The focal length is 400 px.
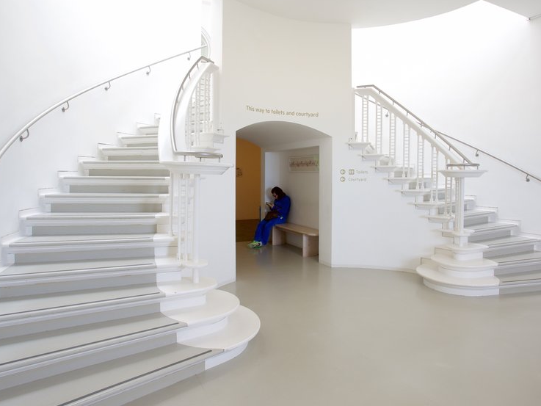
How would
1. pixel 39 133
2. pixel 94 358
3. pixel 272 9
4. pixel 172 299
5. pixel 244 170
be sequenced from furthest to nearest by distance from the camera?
pixel 244 170 → pixel 272 9 → pixel 39 133 → pixel 172 299 → pixel 94 358

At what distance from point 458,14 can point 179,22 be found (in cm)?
495

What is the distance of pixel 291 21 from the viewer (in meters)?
6.23

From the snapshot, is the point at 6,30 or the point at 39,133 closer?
the point at 6,30

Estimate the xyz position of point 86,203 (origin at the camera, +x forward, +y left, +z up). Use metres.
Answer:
(4.11, 1.85, 0.00)

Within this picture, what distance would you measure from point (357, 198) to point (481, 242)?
1.95m

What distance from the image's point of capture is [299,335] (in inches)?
145

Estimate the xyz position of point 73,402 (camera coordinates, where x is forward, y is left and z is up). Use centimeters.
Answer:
(228, 110, -112)

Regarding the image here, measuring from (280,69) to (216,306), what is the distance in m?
4.01

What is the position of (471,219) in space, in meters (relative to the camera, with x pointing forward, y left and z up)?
(6.25, -3.18, -0.27)

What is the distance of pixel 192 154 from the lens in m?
3.38

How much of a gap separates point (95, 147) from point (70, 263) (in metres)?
2.50

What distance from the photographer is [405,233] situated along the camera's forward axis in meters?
6.25

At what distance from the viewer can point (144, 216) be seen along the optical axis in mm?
3998

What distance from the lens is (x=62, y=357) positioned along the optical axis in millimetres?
2492

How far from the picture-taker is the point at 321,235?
6.84 meters

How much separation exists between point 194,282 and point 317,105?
3930 mm

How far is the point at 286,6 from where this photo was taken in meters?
5.83

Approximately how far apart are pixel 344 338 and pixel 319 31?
190 inches

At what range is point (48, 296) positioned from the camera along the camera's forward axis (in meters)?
3.00

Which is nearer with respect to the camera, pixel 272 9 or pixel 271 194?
pixel 272 9

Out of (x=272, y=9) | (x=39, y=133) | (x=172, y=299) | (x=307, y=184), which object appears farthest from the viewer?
(x=307, y=184)

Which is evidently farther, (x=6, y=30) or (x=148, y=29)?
(x=148, y=29)
